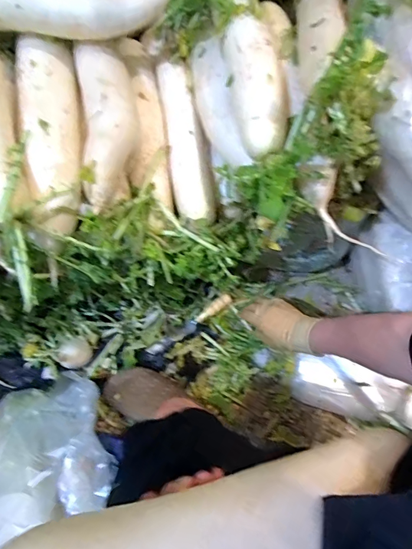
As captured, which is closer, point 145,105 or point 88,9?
point 88,9

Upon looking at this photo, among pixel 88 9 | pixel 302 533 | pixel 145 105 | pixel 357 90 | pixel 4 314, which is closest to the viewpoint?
pixel 302 533

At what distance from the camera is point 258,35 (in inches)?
18.07

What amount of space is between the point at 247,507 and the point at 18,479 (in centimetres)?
31.7

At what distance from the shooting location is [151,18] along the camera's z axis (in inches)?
19.09

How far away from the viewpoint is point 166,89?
57.5 cm

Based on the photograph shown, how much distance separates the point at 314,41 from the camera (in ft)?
1.402

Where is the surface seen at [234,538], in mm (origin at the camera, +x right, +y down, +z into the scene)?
(17, 160, 230)

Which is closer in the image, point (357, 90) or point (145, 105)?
point (357, 90)

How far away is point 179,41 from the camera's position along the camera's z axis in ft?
1.778

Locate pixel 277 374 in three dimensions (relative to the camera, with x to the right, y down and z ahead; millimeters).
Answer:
(146, 206, 782)

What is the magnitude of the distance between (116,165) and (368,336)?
38.6 centimetres

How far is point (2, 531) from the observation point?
46.2cm

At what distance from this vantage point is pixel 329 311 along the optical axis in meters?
0.814

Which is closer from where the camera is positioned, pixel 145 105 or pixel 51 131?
pixel 51 131

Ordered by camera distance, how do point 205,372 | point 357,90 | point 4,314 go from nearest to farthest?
point 357,90 < point 4,314 < point 205,372

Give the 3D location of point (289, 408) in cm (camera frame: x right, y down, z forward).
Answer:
(16.7, 26.8, 76.2)

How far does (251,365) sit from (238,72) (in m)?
0.541

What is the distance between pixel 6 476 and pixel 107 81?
1.675ft

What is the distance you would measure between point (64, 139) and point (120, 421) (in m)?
0.537

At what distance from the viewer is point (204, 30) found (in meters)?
0.544

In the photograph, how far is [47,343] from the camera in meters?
0.801

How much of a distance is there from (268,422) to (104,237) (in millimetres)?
498
